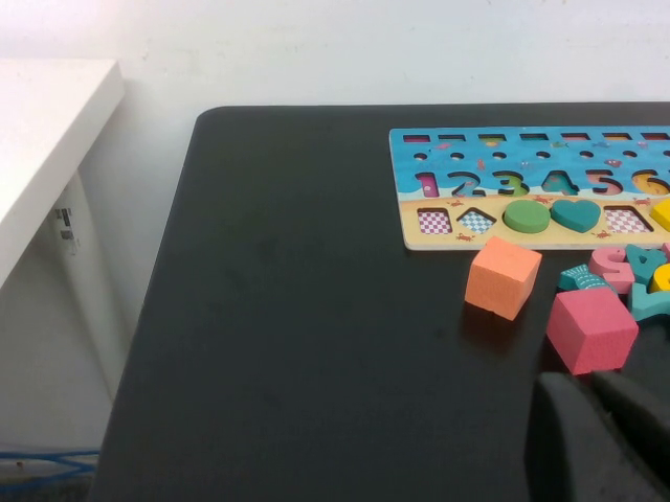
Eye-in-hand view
For the teal heart at (580, 214), the width is 1.4 in.
